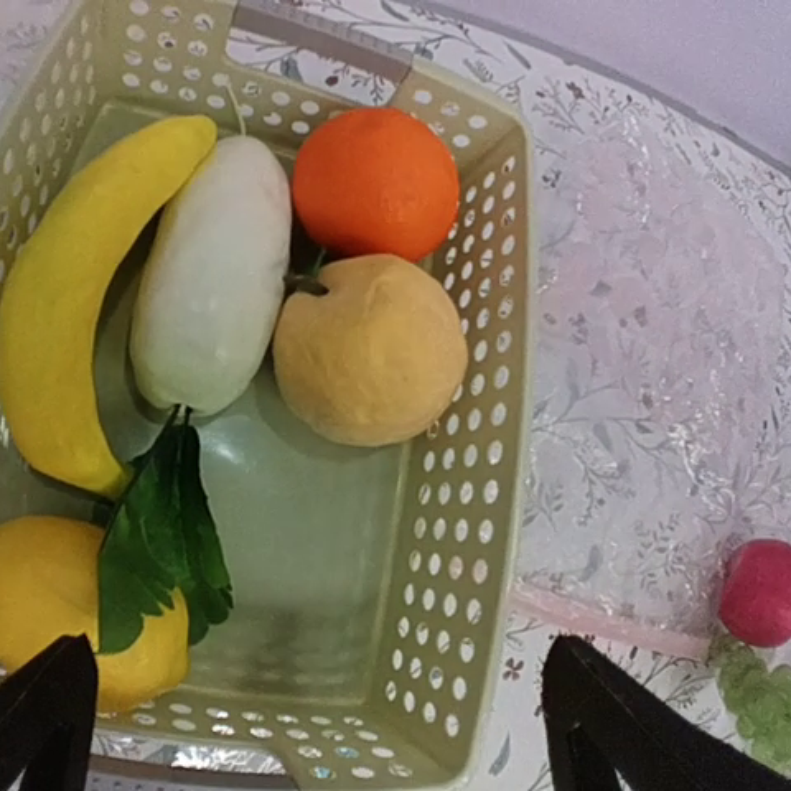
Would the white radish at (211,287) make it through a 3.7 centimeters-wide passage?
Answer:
Nope
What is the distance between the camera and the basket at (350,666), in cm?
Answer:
23.7 centimeters
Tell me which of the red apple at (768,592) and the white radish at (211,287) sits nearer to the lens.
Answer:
The white radish
